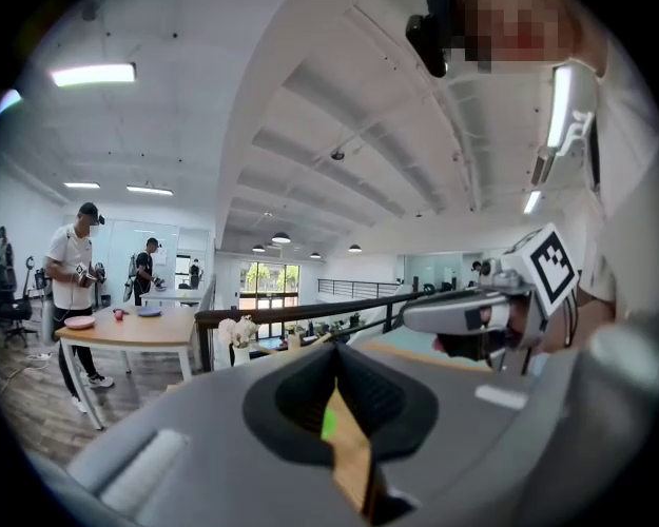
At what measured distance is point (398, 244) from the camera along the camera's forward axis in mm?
5860

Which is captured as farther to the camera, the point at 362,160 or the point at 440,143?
the point at 362,160

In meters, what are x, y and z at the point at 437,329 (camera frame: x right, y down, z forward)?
(0.094, 0.058, 0.117)

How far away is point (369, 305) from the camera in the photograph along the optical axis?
4.286 feet

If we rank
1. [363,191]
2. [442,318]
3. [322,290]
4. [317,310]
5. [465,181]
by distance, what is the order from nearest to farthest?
[442,318] < [317,310] < [465,181] < [363,191] < [322,290]

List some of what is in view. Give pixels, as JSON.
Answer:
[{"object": "green cup", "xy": [328, 423]}]

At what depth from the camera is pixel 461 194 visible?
3.593 m

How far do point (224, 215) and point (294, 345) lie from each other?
10.500ft

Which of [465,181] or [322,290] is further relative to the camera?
[322,290]

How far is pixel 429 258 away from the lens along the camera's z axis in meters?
5.967

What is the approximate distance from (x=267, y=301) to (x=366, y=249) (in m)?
4.839

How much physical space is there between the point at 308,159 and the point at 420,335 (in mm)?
3724

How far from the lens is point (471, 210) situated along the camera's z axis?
155.07 inches

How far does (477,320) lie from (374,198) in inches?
200.93

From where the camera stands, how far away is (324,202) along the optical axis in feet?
16.694

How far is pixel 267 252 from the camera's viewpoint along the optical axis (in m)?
6.826

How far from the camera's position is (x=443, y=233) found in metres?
4.797

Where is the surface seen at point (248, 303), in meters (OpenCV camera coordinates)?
(-3.528, 1.714, 6.378)
